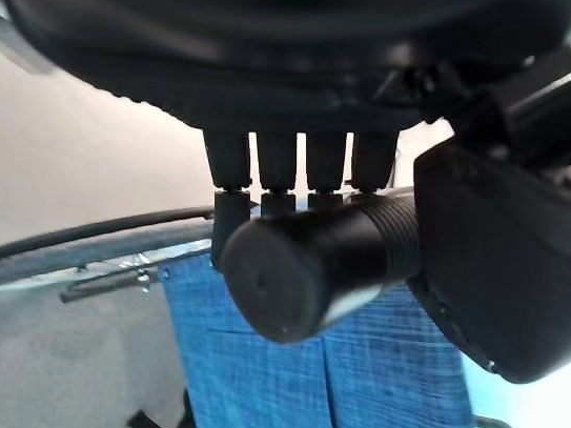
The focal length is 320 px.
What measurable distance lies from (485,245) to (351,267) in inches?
1.59

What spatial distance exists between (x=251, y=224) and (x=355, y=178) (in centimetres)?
4.3

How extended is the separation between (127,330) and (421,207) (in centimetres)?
71.3

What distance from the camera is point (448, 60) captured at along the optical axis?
2.26 inches

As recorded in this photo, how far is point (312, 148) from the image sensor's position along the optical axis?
11.9 centimetres

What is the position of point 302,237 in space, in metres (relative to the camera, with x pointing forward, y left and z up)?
(0.098, -0.005, -0.007)

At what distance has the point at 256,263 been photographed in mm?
107

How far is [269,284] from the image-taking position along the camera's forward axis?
0.103 m

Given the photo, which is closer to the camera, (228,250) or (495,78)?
(495,78)

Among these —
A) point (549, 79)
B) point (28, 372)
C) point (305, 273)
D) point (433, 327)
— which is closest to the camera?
point (549, 79)

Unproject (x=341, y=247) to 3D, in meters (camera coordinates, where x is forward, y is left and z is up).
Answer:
(0.098, -0.017, -0.011)

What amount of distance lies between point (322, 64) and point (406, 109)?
23 mm

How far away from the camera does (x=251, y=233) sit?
10.7 centimetres

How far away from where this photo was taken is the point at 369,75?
6.2cm

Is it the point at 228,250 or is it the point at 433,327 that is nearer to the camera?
the point at 228,250

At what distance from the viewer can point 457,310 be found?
2.95 inches

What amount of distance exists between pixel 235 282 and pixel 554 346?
0.301 feet

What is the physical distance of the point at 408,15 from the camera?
0.175 ft

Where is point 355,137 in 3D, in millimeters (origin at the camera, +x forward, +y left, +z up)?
(117, -26, 28)

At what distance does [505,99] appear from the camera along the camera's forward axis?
0.174 feet

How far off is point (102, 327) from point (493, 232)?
715 millimetres

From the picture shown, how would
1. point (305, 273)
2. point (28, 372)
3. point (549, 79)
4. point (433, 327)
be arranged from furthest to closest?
point (28, 372), point (433, 327), point (305, 273), point (549, 79)

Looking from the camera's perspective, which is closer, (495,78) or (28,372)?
(495,78)
